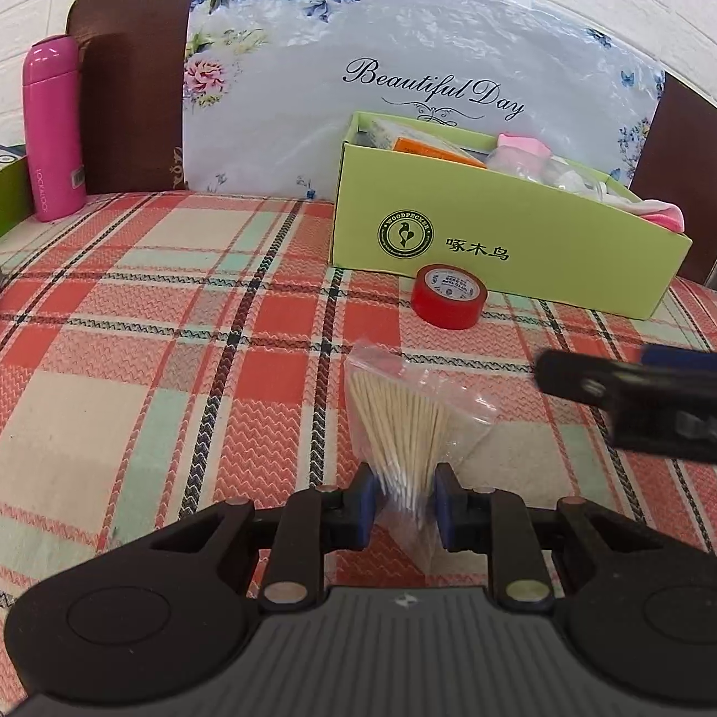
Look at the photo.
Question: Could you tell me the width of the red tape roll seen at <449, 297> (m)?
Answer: 0.045 meters

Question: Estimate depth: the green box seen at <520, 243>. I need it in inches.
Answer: 10.5 inches

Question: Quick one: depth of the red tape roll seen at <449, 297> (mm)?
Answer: 239 millimeters

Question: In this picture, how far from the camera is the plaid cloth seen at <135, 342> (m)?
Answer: 0.187 meters

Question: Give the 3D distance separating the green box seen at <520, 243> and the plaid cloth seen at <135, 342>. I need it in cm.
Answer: 25.0 centimeters

